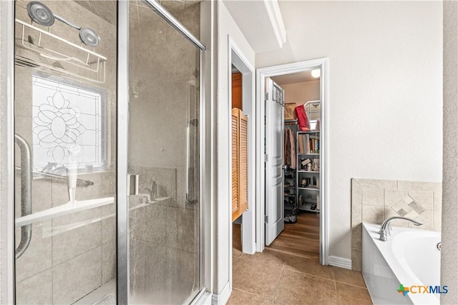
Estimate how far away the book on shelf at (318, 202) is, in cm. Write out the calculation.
Endpoints: (318, 194), (318, 210)
Real span ≈ 28.7 cm
Apparent span = 210 - 194 = 16 px
Focal length ≈ 210 px
Distance from the camera = focal length · real span / apparent span = 210 · 28.7 / 16 = 376.7 cm
